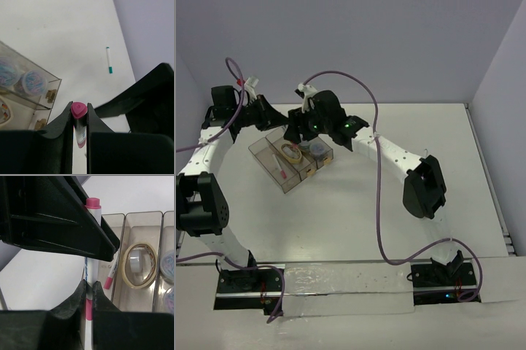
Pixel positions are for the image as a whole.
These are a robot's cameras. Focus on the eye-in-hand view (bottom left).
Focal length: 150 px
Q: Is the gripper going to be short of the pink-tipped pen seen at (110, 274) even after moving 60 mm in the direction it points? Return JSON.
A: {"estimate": true}
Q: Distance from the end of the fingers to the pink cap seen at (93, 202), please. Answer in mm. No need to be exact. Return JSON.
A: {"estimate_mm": 78}
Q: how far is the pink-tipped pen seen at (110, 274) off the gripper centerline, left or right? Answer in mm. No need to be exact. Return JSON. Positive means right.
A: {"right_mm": 39}
